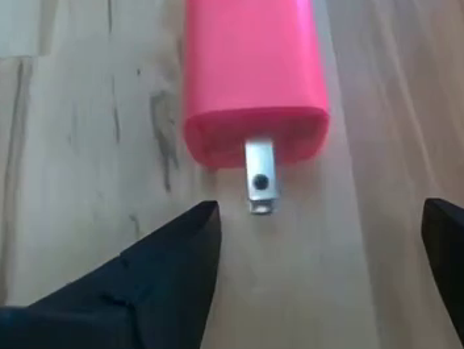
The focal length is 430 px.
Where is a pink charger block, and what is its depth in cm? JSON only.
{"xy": [254, 62], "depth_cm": 9.2}
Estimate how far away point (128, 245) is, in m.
0.108
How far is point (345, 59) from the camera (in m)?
0.133
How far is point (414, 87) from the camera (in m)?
0.130
